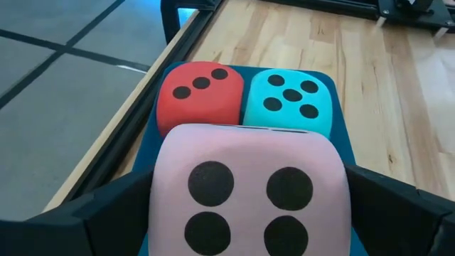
Q: If a portrait-mode effect kept the foreground crisp and blurred the background, which of the pink die at <250, 192> or the red die at <199, 96> would end up blurrier?
A: the red die
Q: Reading this photo right to left, which comes first, the turquoise die at <291, 99> or the red die at <199, 96>?
A: the turquoise die
Q: If the image were spun half a turn in its own plane, would the turquoise die at <291, 99> lie to the left or right of the red die at <199, 96>?
A: left
Q: For which would a laser rangefinder at the camera measure a longer light flight time: the red die at <199, 96> or the pink die at <250, 192>?
A: the red die
Q: If a horizontal line swept up the image from its bottom edge, which would it touch first, the pink die at <250, 192> or the red die at <199, 96>?
A: the pink die
